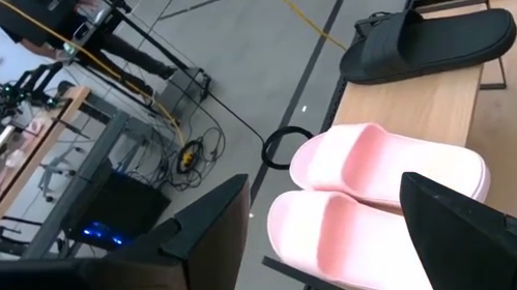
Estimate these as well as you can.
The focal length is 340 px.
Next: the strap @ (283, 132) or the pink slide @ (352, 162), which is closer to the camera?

the pink slide

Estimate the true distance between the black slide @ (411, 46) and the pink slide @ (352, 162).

roughly 211 millimetres

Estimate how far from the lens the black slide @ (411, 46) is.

roughly 493 millimetres

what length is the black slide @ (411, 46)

roughly 241 millimetres

